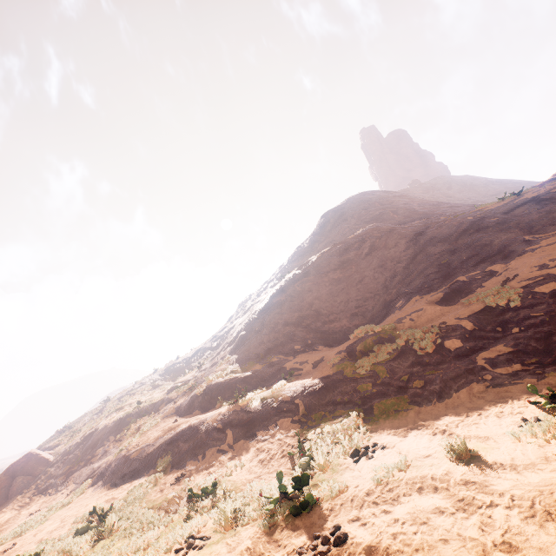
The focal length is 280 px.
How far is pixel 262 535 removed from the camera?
15.9 feet

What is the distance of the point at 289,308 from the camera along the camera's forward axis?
19500 millimetres

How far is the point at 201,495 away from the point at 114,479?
8387 millimetres

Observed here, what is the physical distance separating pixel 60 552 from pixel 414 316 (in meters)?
13.9

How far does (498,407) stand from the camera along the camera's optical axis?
5965 millimetres

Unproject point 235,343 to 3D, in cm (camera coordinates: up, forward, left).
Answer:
(-485, 2055, 311)

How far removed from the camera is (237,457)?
354 inches

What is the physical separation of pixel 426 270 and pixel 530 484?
1263cm

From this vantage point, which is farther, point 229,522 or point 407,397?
point 407,397

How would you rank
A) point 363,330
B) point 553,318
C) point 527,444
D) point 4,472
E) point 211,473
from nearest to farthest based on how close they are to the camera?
point 527,444
point 553,318
point 211,473
point 363,330
point 4,472

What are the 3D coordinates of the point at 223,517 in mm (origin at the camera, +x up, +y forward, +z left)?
(-4691, 5449, 1064)

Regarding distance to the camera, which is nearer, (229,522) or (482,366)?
(229,522)

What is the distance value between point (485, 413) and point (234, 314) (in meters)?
40.3

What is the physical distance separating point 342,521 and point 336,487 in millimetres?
1009

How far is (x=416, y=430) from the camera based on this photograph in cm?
652

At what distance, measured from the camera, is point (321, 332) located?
55.0ft

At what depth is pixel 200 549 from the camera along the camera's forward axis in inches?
202

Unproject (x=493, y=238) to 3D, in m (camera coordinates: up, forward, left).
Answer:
(1.86, 13.09, -10.12)

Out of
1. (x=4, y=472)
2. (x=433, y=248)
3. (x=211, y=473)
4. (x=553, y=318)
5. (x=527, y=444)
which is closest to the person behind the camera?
(x=527, y=444)

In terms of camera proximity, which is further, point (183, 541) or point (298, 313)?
point (298, 313)

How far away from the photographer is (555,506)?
10.4 feet

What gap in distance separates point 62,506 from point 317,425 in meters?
13.8

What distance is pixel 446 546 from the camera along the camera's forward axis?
3188 millimetres
